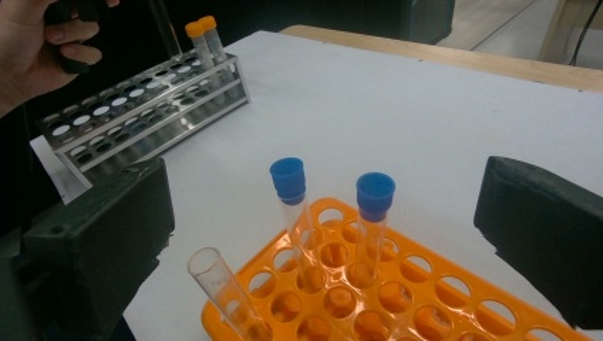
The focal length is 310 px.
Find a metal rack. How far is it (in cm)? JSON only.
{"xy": [107, 132], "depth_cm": 35.9}
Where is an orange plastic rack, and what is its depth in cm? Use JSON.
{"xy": [428, 301], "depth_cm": 16.9}
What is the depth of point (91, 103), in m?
0.391
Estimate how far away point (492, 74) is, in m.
0.417
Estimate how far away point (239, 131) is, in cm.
41.5
